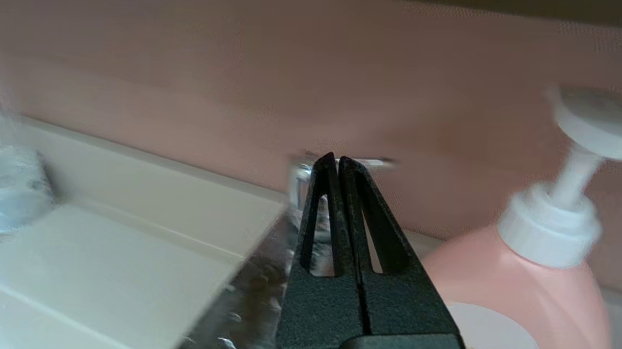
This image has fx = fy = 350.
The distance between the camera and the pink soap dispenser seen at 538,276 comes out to 14 cm.
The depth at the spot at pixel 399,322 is 7 cm.
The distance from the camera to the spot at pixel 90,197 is 39 cm.
